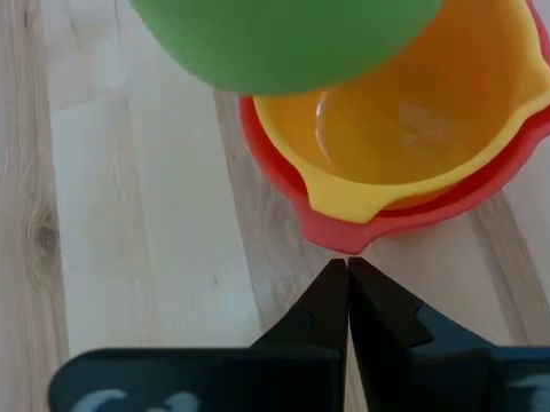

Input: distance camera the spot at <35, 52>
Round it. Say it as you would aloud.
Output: twenty-one centimetres
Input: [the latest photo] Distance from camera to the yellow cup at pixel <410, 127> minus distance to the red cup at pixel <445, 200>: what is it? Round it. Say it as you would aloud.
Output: five centimetres
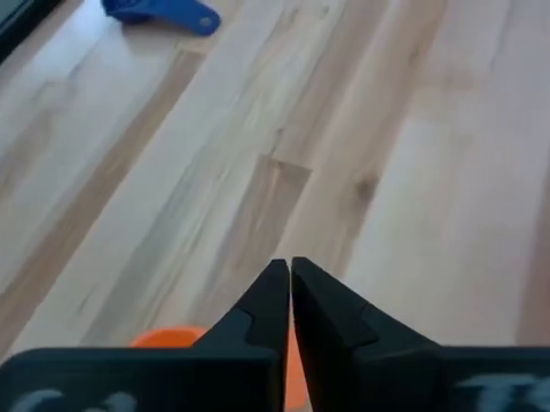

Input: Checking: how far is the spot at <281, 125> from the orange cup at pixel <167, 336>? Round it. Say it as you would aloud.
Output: seventeen centimetres
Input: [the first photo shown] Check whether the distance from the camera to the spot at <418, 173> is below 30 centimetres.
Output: yes
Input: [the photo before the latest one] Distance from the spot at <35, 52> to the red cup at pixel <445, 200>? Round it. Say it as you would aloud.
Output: twenty-three centimetres
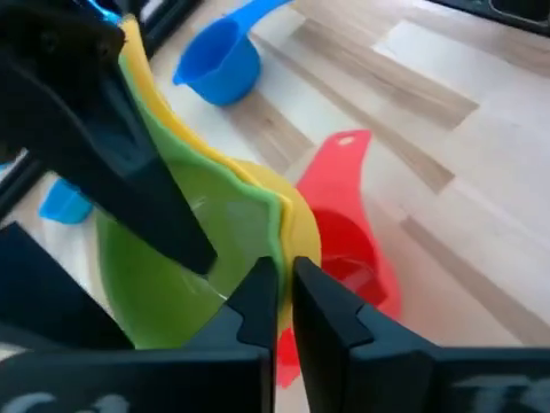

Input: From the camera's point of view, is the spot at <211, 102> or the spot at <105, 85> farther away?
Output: the spot at <211, 102>
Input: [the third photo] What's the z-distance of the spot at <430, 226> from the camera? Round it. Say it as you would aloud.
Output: twenty-two centimetres
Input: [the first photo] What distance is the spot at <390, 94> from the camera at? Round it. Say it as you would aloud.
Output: fourteen centimetres
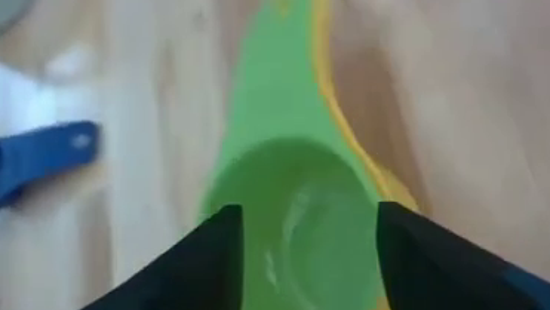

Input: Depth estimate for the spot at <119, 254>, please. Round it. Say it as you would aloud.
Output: twenty-six centimetres
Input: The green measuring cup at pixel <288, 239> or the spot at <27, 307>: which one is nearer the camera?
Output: the green measuring cup at pixel <288, 239>
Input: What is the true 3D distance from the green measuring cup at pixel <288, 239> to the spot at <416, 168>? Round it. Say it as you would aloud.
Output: five centimetres
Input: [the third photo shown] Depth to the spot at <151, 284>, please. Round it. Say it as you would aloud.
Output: thirteen centimetres
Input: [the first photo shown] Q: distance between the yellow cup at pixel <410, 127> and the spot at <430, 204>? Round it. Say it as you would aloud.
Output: six centimetres
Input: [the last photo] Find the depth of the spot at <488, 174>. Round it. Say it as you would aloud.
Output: sixteen centimetres
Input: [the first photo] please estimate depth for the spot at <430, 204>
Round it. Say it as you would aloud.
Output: nine centimetres
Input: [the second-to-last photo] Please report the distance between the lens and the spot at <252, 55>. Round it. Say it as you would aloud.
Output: thirty-seven centimetres
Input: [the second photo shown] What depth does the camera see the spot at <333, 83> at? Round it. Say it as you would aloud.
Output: twenty-nine centimetres
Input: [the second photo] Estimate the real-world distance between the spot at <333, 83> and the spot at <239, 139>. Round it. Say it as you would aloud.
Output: eight centimetres
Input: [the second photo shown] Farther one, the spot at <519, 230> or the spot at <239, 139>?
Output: the spot at <239, 139>
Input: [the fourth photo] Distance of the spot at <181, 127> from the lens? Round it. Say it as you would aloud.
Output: twenty-six centimetres
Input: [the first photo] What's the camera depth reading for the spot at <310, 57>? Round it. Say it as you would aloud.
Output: seven centimetres
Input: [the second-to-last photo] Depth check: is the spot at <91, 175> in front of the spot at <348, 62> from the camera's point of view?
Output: yes
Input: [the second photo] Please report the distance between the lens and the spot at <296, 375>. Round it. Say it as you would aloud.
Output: eighteen centimetres
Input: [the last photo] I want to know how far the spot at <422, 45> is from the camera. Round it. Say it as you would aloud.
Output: nineteen centimetres
